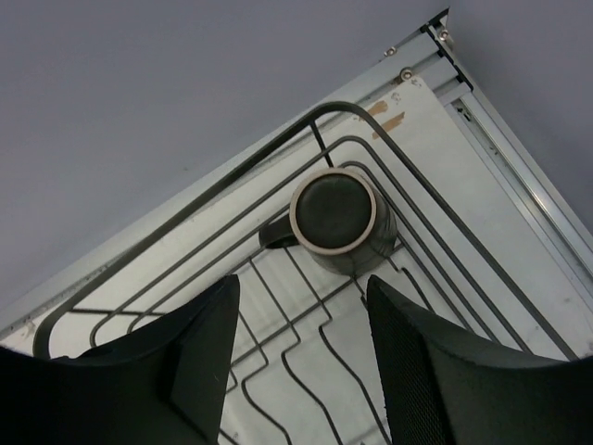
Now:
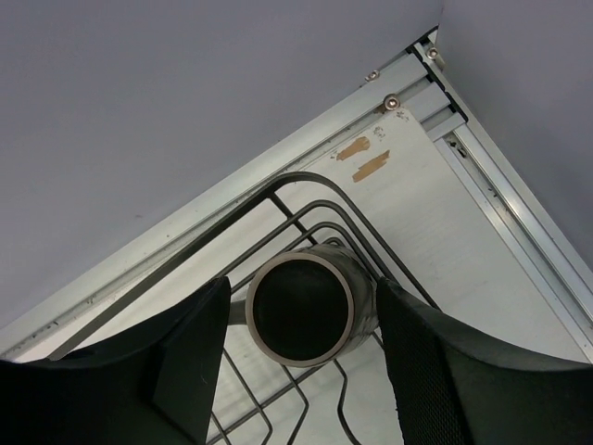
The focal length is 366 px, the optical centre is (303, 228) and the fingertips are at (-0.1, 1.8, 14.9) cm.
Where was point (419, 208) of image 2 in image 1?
[430, 159]
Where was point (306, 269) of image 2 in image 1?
[339, 178]
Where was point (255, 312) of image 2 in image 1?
[297, 214]
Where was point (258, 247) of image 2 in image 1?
[292, 178]
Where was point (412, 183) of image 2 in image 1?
[424, 138]
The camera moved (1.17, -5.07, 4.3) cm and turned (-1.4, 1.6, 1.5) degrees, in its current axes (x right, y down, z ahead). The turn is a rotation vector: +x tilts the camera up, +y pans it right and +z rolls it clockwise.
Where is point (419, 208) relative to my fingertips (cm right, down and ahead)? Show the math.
Same point in image 1: (430, 159)
Lens distortion: small
Corrected for the turn = (430, 159) rotated by (1.4, -1.6, -1.5) degrees = (417, 147)
Shift in y = 147 − 208 = -61 px
Pixels from centre = 147 − 228 = -81 px
Depth = (focal length × move down − pixels from centre × move ahead) / shift = (366 × (-5.07) − (-81) × 4.3) / (-61) = (-1855.62 − (-348.3)) / (-61) = -1507.32 / (-61) = 24.7 cm
Right of the camera = (x − centre x) × depth / focal length = (419 − 303) × 24.7 / 366 = 7.8 cm
Down from the camera = (y − centre y) × depth / focal length = (208 − 228) × 24.7 / 366 = -1.3 cm
Offset = (right, down, depth) − fingertips = (7.8, -1.3, 24.7) − (-0.1, 1.8, 14.9) = (7.9, -3.1, 9.8) cm
Between the fingers? no
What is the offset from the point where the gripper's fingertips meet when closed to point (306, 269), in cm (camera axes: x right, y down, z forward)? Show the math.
Same point in image 1: (339, 178)
Lens distortion: small
Corrected for the turn = (339, 178) rotated by (1.4, -1.6, -1.5) degrees = (327, 168)
Shift in y = 168 − 269 = -101 px
Pixels from centre = 168 − 228 = -60 px
Depth = (focal length × move down − pixels from centre × move ahead) / shift = (366 × (-5.07) − (-60) × 4.3) / (-101) = (-1855.62 − (-258)) / (-101) = -1597.62 / (-101) = 15.8 cm
Right of the camera = (x − centre x) × depth / focal length = (306 − 303) × 15.8 / 366 = 0.1 cm
Down from the camera = (y − centre y) × depth / focal length = (269 − 228) × 15.8 / 366 = 1.8 cm
Offset = (right, down, depth) − fingertips = (0.1, 1.8, 15.8) − (-0.1, 1.8, 14.9) = (0.2, 0.0, 0.9) cm
Between the fingers? maybe
